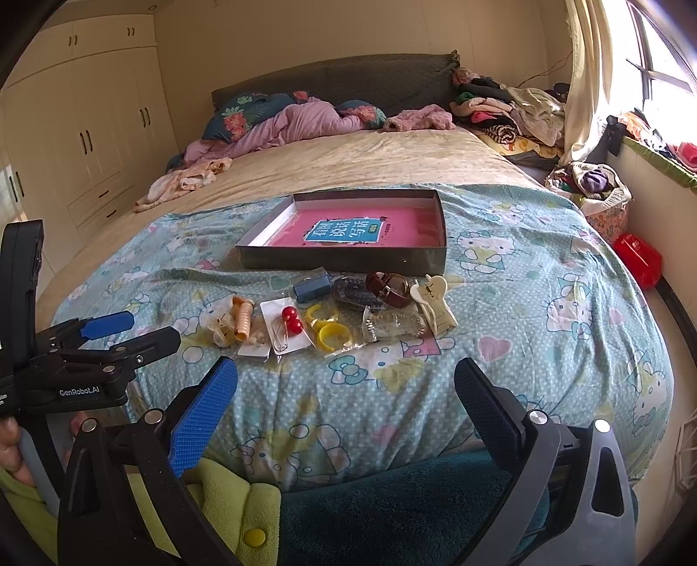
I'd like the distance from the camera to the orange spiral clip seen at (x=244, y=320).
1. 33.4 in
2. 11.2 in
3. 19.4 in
2. 11.2 in
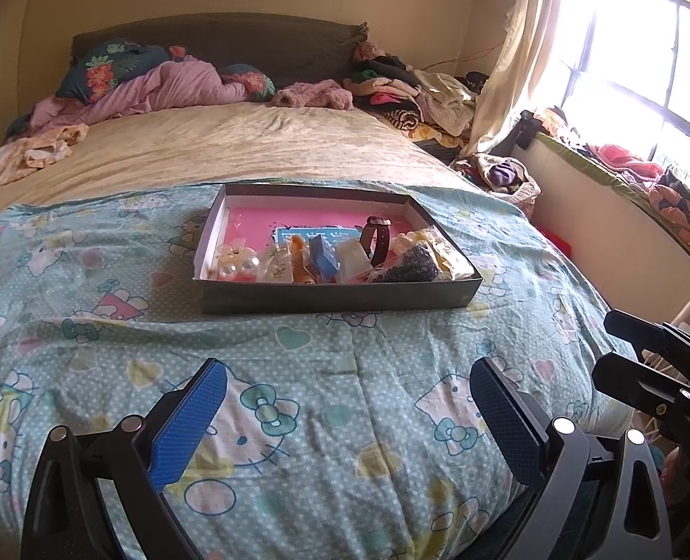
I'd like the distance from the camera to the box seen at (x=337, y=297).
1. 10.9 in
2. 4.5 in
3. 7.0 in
1. 10.9 in
